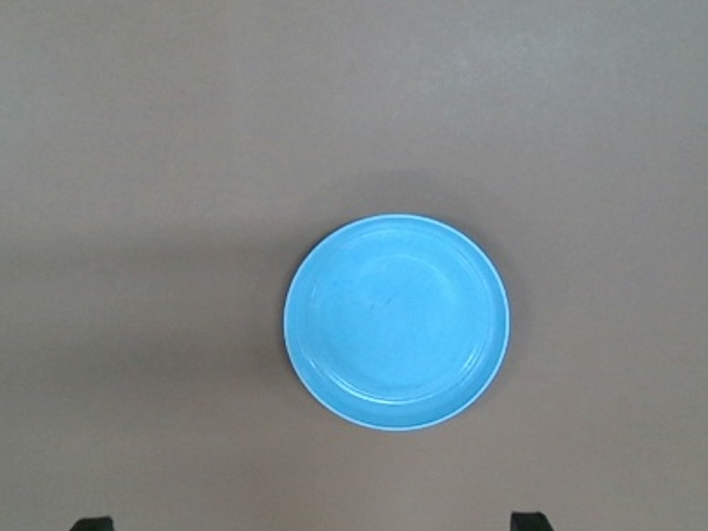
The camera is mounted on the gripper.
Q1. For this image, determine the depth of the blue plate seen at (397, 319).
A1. 60.3 centimetres

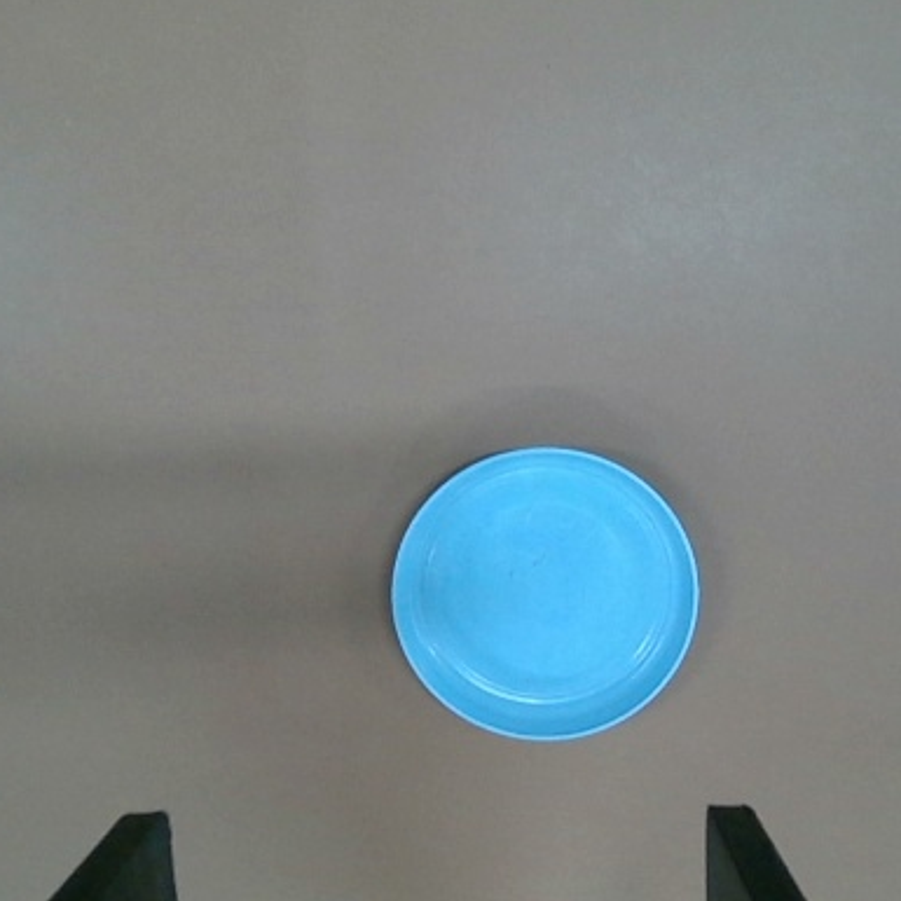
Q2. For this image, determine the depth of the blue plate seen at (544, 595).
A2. 60.0 centimetres

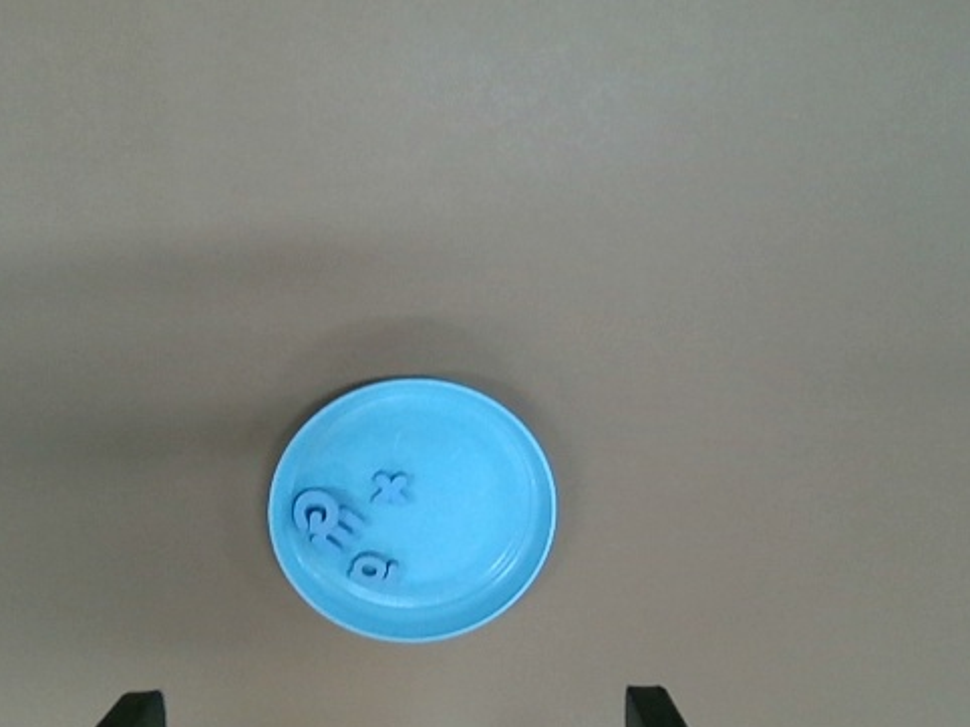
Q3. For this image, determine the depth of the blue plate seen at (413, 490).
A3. 54.5 centimetres

